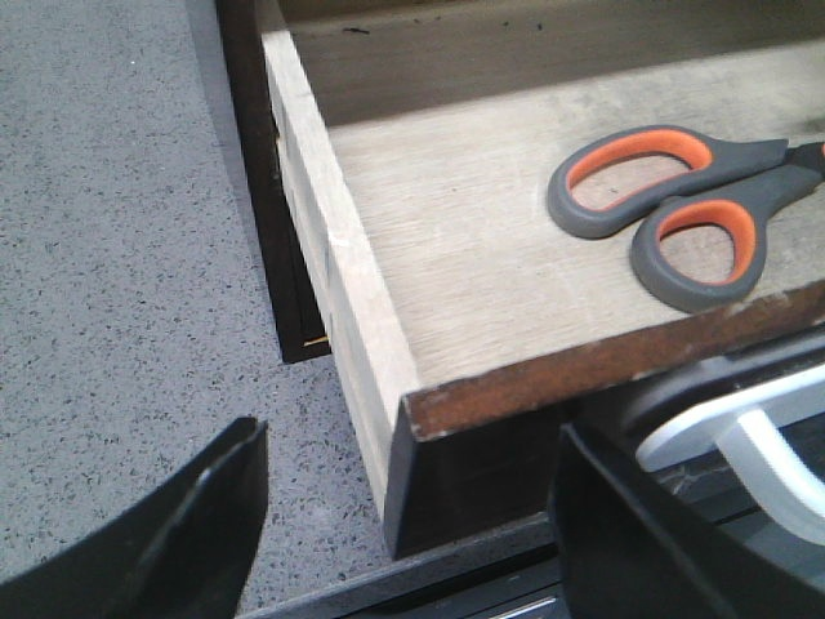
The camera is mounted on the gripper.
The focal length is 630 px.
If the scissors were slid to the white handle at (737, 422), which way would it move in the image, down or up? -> down
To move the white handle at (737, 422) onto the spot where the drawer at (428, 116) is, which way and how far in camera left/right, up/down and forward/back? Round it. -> left 6 cm, up 10 cm, forward 13 cm
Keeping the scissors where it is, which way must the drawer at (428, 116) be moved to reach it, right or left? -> right
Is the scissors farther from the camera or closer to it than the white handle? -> farther
